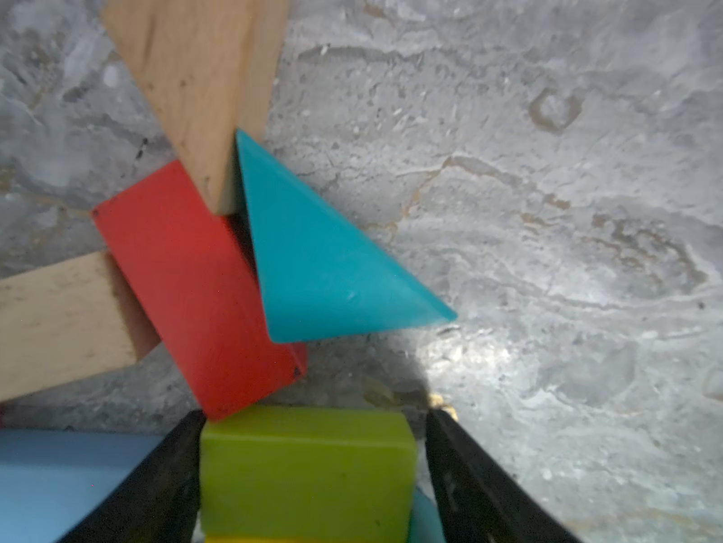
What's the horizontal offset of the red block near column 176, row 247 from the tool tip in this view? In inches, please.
1.4 in left
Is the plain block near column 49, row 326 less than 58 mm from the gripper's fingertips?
no
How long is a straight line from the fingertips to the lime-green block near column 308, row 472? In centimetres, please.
1.5 cm
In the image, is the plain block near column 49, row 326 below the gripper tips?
no
